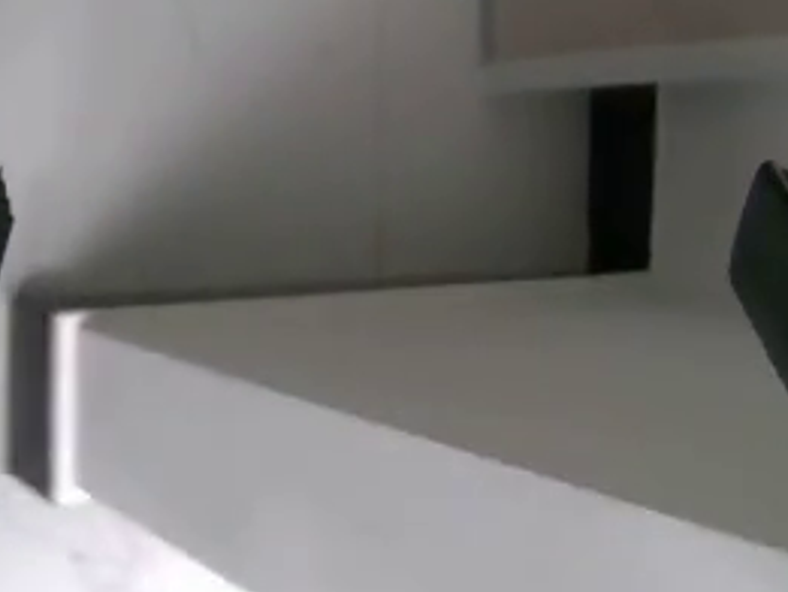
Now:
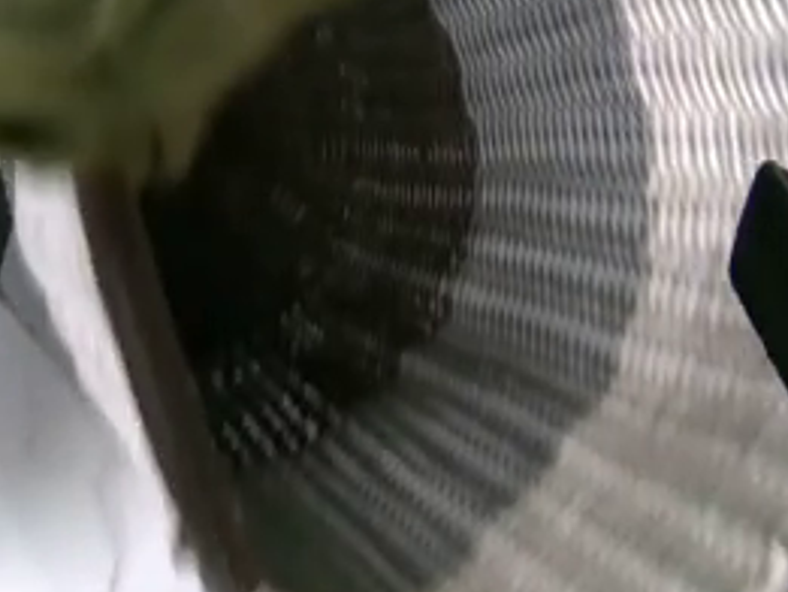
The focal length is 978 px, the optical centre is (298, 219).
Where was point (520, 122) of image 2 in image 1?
out of view
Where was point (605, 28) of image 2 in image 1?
out of view
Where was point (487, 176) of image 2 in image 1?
out of view
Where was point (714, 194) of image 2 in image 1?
out of view
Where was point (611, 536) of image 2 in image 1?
out of view
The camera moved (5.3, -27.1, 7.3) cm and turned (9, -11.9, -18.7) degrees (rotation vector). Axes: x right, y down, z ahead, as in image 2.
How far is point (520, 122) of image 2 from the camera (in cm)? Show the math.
In image 1: out of view, so can't triangulate
Estimated depth ≈ 56.4 cm
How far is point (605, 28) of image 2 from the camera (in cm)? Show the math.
In image 1: out of view, so can't triangulate
Estimated depth ≈ 48.0 cm
